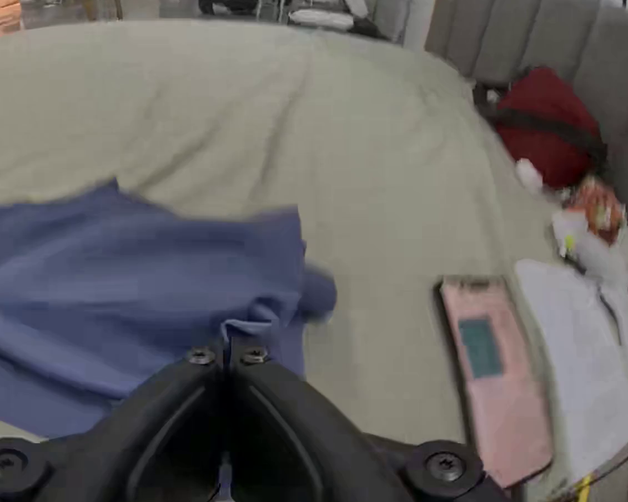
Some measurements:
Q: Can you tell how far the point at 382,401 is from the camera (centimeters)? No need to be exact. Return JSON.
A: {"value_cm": 18}
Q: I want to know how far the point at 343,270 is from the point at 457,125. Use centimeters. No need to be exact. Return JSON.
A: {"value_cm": 40}
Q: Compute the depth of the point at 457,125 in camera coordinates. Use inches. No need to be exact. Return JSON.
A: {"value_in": 19}
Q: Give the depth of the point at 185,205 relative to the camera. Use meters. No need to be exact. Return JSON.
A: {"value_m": 0.23}
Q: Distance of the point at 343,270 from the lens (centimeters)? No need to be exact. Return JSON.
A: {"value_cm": 23}
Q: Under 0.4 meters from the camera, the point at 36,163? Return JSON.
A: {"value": true}
